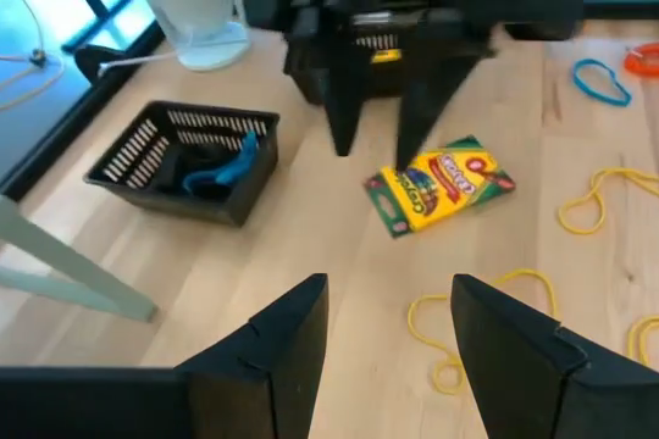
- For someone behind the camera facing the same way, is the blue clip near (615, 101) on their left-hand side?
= no
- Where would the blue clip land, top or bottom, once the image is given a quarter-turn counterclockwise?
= top
